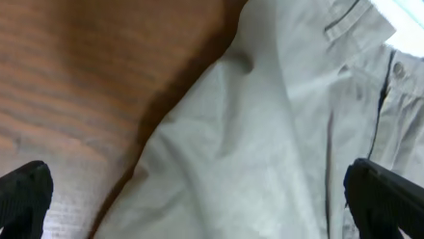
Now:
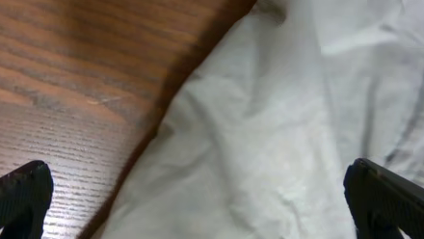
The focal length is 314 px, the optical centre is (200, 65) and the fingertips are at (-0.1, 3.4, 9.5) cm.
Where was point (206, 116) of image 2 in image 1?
[180, 156]
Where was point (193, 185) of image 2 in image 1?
[168, 226]
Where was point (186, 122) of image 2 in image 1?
[160, 164]
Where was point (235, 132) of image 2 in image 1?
[209, 172]
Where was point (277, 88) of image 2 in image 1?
[246, 130]
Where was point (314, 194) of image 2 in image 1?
[288, 230]
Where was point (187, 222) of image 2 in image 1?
out of view
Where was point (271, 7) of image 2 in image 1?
[240, 54]
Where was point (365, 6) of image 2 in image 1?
[324, 53]
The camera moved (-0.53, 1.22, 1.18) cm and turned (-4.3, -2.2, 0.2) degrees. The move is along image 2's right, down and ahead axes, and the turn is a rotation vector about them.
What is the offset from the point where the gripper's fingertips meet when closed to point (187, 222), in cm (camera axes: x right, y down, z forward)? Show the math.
Match in image 1: out of view, so can't triangulate
Depth by eye ≈ 21.6 cm
Right of the camera = (x - centre x) * depth / focal length = (187 - 200) * 21.6 / 314 = -0.9 cm
Down from the camera = (y - centre y) * depth / focal length = (222 - 65) * 21.6 / 314 = 10.8 cm
From the fingertips = (right, down, depth) - fingertips = (-0.9, 10.8, 21.6) - (-0.1, 3.4, 9.5) = (-0.8, 7.4, 12.1) cm
Between the fingers? no
